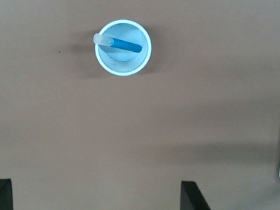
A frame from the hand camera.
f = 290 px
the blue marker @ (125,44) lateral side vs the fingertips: Right.
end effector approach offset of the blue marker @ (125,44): 0.35 m.
